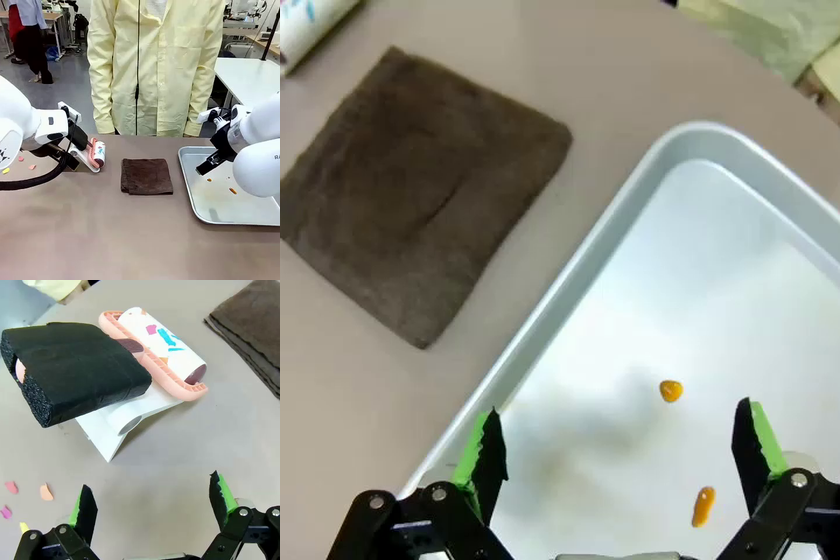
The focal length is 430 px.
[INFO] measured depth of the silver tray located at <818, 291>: 25.6 cm
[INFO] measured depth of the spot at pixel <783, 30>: 31.6 cm
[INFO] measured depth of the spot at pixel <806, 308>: 25.4 cm
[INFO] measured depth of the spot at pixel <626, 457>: 23.3 cm
